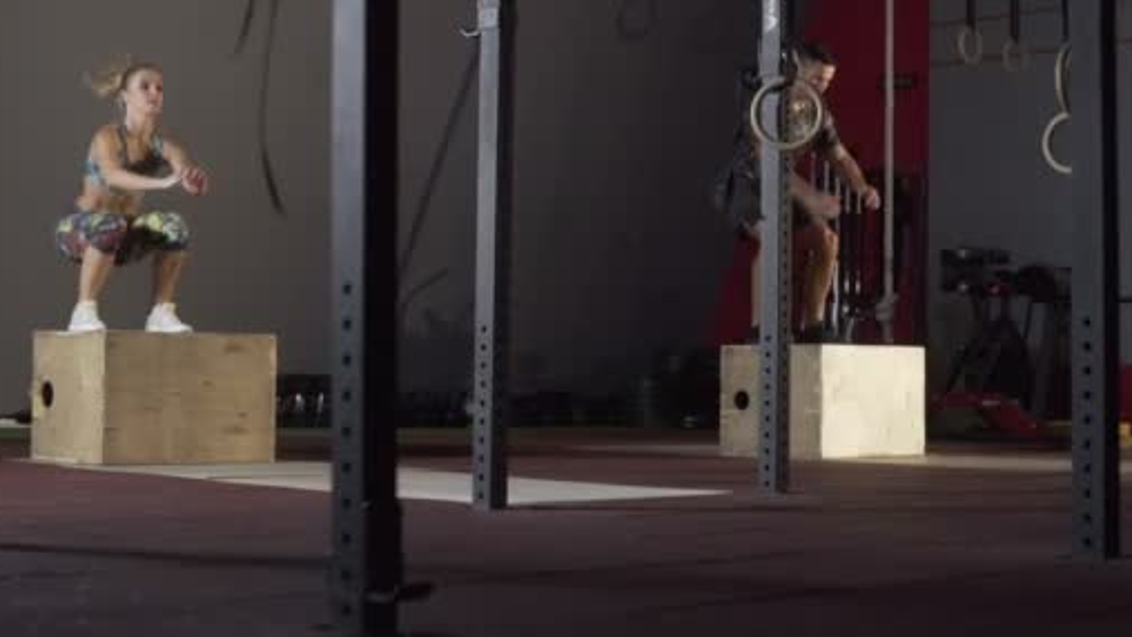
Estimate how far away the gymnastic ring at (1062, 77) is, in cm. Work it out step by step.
Edges: (1062, 44), (1060, 110)
Real span ~ 15.8 cm
Span in the image = sqrt((1062 - 1060)**2 + (110 - 44)**2) = 66 px
Focal length ~ 1940 px
Depth = focal length * real span / span in the image = 1940 * 15.8 / 66 = 464.4 cm
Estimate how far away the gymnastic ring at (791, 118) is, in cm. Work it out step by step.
Edges: (747, 113), (826, 113)
Real span ~ 19.3 cm
Span in the image = 826 - 747 = 79 px
Depth = focal length * real span / span in the image = 1940 * 19.3 / 79 = 473.9 cm
